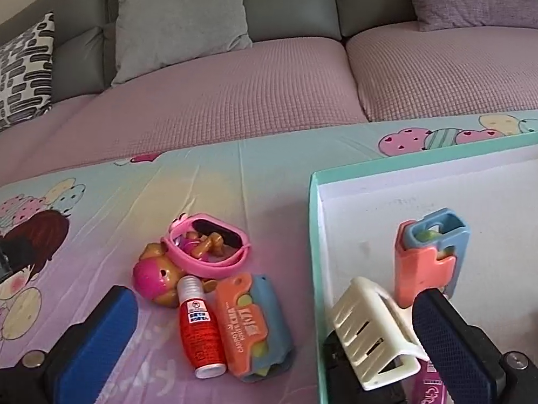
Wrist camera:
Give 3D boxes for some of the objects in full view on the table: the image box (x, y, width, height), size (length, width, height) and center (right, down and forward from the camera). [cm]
1. red glue bottle: [176, 275, 51, 104], [7.2, 2.5, 1.8], [-4.6, 8.3, 20.9] cm

